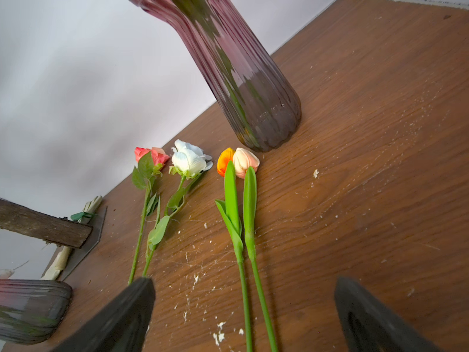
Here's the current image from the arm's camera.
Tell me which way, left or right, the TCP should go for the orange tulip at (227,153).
Left, no doubt.
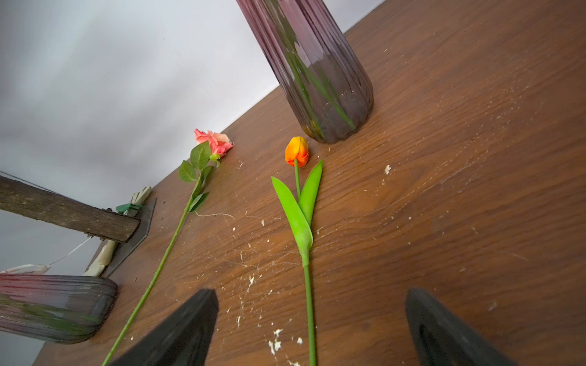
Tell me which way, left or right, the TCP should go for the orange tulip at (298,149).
Left, no doubt.
